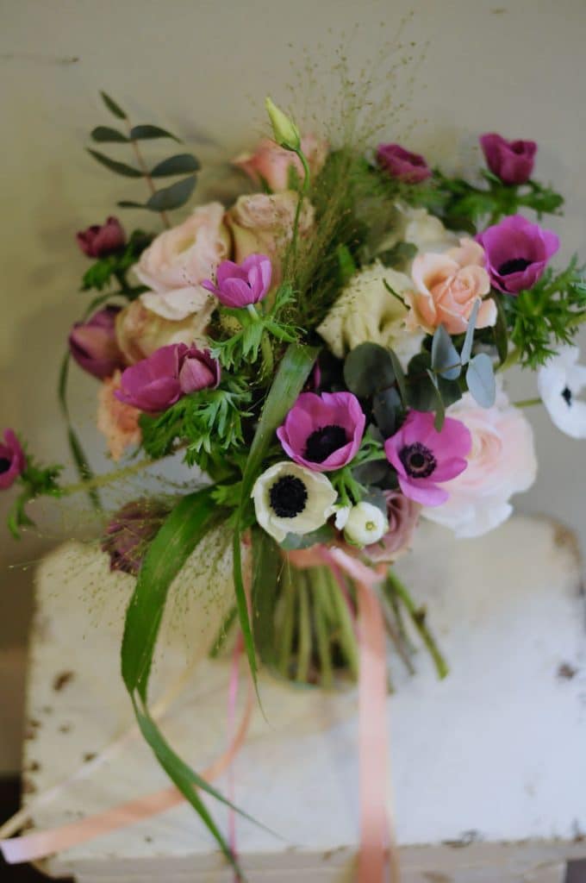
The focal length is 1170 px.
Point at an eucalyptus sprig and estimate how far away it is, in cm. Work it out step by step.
Position in the image: (142, 170)
Edge pixels: (100, 94), (184, 203)
Size in pixels = √((184 - 100)² + (203 - 94)²) = 138 px
Real size ≈ 9.8 cm
Depth = focal length · real size / size in pixels = 1170 · 9.8 / 138 = 83.1 cm
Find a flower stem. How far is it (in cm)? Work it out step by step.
Position in the image: (418, 623)
Edge pixels: (389, 571), (446, 673)
Size in pixels = √((446 - 389)² + (673 - 571)²) = 117 px
Real size ≈ 9.8 cm
Depth = focal length · real size / size in pixels = 1170 · 9.8 / 117 = 98.0 cm
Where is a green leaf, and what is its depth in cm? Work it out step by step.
Position in the image: (257, 454)
Edge pixels: (257, 693), (291, 343)
Size in pixels = √((291 - 257)² + (693 - 343)²) = 352 px
Real size ≈ 20.9 cm
Depth = focal length · real size / size in pixels = 1170 · 20.9 / 352 = 69.5 cm
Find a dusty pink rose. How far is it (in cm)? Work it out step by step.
Position in the image: (183, 263)
Edge pixels: (153, 311), (220, 203)
Size in pixels = √((220 - 153)² + (311 - 203)²) = 127 px
Real size ≈ 8.4 cm
Depth = focal length · real size / size in pixels = 1170 · 8.4 / 127 = 77.4 cm
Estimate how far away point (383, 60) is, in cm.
83.2
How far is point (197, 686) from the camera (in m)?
0.959
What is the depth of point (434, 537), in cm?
104.8
